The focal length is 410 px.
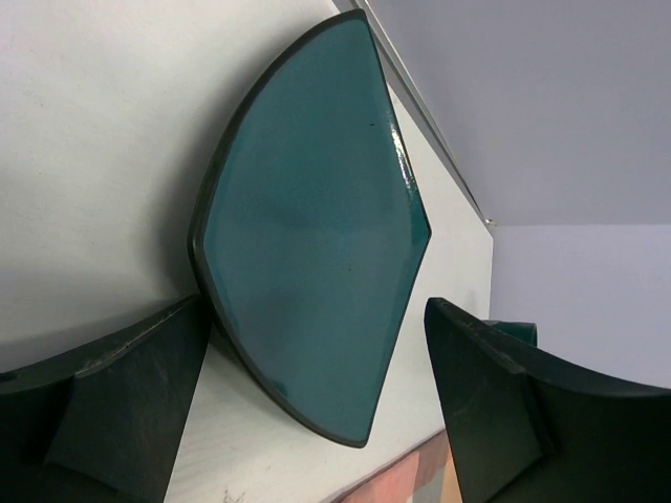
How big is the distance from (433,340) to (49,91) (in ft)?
0.432

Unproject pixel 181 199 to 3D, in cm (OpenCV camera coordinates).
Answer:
(-5.2, -2.0, 14.1)

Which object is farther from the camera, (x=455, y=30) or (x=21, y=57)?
(x=455, y=30)

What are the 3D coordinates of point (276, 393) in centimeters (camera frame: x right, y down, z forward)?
(-2.2, 5.4, 16.4)

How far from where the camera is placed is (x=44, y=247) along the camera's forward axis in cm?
10.4

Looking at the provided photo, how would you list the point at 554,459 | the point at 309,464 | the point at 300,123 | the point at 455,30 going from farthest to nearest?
the point at 455,30
the point at 309,464
the point at 300,123
the point at 554,459

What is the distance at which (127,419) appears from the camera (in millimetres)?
94

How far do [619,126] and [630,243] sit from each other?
0.365m

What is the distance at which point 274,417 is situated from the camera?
0.189 metres

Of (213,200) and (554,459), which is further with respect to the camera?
(213,200)

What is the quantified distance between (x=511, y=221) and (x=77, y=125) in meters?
0.752

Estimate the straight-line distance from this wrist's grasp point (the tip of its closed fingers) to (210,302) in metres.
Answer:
0.039

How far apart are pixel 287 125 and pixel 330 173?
0.129ft

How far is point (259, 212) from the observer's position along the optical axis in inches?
6.07

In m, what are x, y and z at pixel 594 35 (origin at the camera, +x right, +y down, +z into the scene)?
(0.190, -0.161, 0.291)

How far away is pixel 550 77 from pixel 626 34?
62 millimetres

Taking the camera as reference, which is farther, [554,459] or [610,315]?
[610,315]

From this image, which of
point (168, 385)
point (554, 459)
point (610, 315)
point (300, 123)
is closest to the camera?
point (554, 459)

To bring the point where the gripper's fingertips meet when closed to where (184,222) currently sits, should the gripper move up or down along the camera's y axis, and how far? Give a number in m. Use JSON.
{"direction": "up", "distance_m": 0.029}

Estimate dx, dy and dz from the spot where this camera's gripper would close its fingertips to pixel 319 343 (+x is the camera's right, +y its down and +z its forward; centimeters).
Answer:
(0.0, 2.4, 4.7)

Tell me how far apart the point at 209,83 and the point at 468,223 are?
0.458m

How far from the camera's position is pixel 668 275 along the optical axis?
0.645 metres

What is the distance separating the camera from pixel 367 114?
223 mm

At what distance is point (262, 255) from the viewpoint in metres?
0.158

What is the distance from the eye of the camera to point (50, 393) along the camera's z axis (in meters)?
0.069

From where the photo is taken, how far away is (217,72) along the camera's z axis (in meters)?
0.154

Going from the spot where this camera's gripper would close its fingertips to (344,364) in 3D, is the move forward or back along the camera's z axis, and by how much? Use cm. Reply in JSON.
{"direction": "forward", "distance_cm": 6.6}
